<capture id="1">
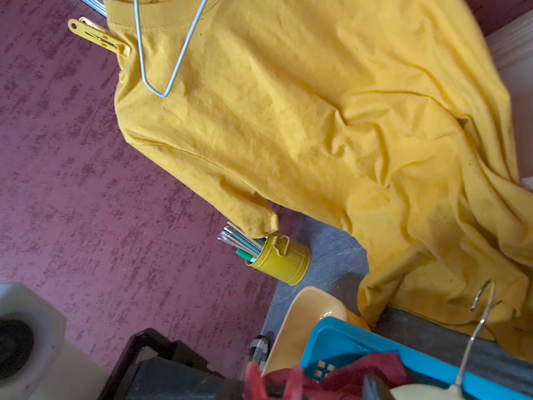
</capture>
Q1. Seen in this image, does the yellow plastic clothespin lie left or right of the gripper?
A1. left

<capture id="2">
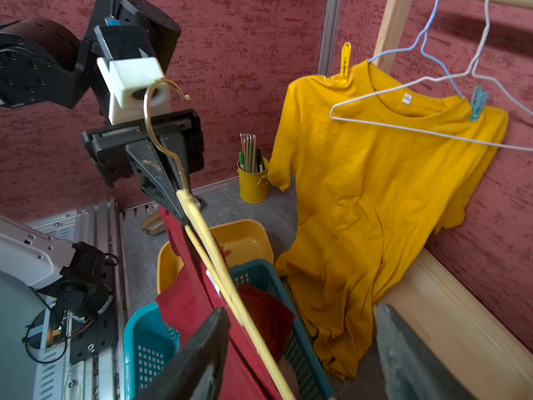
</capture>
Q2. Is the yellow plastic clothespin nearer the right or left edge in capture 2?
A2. right

